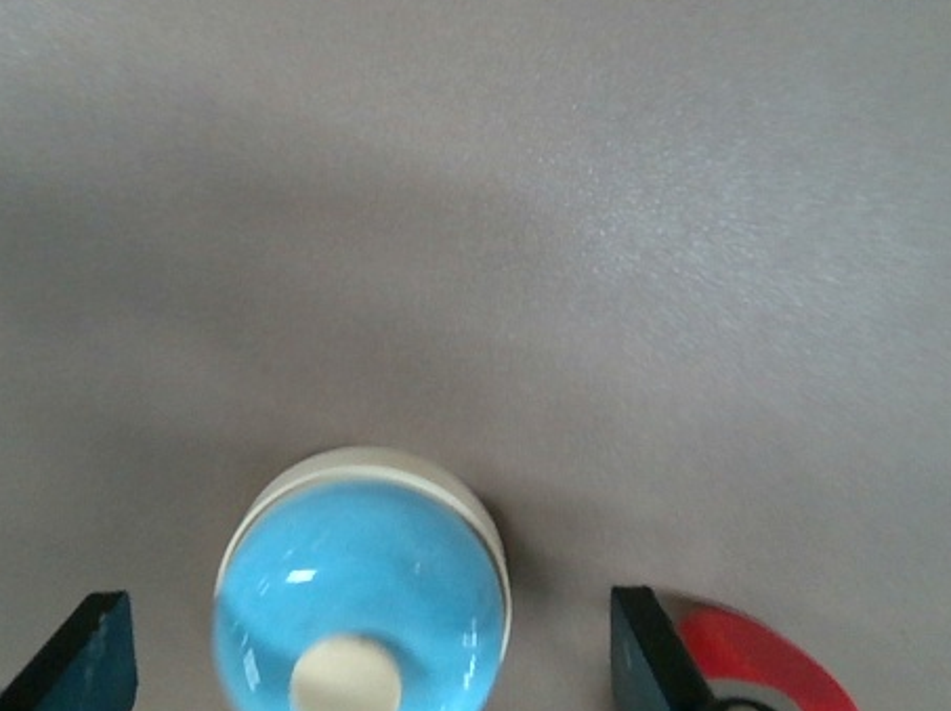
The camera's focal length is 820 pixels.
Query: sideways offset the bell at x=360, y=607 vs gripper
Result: left by 0.001 metres
